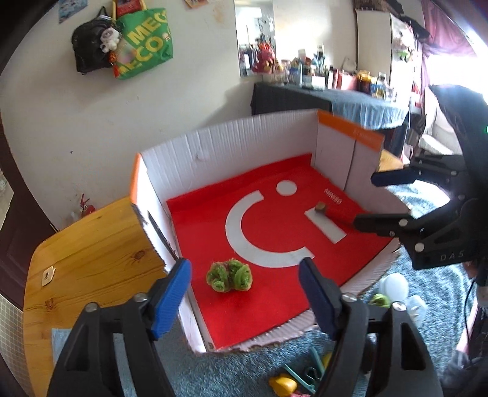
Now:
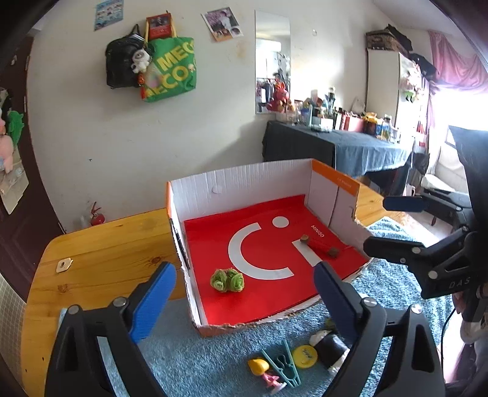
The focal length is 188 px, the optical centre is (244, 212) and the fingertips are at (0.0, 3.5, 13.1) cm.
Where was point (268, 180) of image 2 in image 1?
[266, 137]
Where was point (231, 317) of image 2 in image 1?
[241, 328]
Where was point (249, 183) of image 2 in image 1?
[243, 143]
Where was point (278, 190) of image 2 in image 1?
[279, 150]
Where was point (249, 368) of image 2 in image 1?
[272, 389]
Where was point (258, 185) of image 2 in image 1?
[255, 145]
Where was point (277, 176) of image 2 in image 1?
[277, 132]
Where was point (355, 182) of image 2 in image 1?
[377, 134]
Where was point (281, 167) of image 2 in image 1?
[281, 121]
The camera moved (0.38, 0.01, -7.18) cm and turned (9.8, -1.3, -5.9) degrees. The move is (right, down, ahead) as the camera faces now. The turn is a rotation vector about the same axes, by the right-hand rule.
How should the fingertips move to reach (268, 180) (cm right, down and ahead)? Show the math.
In image 1: (266, 137)
Lens distortion: small
With the camera's turn undone = (266, 137) rotated by (-9.8, 1.3, 5.9) degrees = (275, 175)
Parallax in x = 275 - 268 = 7 px, too small to triangulate
Depth ~ 34.5 cm
Right of the camera = (x - centre x) * depth / focal length = (268 - 244) * 34.5 / 188 = 4.4 cm
Down from the camera = (y - centre y) * depth / focal length = (180 - 212) * 34.5 / 188 = -5.9 cm
From the fingertips = (right, down, depth) - fingertips = (4.4, -5.9, 34.5) - (0.0, 3.5, 13.1) = (4.4, -9.4, 21.4) cm
Would the fingertips close on that exact spot? no
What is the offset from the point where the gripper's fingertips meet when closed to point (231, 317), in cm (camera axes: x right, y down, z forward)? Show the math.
In image 1: (241, 328)
Lens distortion: significant, but it mostly cancels in the depth
With the camera's turn undone = (241, 328) rotated by (-9.8, 1.3, 5.9) degrees = (230, 377)
Parallax in y = 377 - 317 = 60 px
Pixels from centre = 377 - 212 = 165 px
Depth = (focal length * move down - pixels from centre * move ahead) / parallax = (188 * 0.01 - 165 * (-7.18)) / 60 = (1.88 - (-1184.7)) / 60 = 1186.58 / 60 = 19.8 cm
Right of the camera ~ -1.5 cm
Down from the camera ~ 12.6 cm
From the fingertips = (right, down, depth) - fingertips = (-1.5, 12.6, 19.8) - (0.0, 3.5, 13.1) = (-1.5, 9.1, 6.7) cm
Would the fingertips close on that exact spot? no
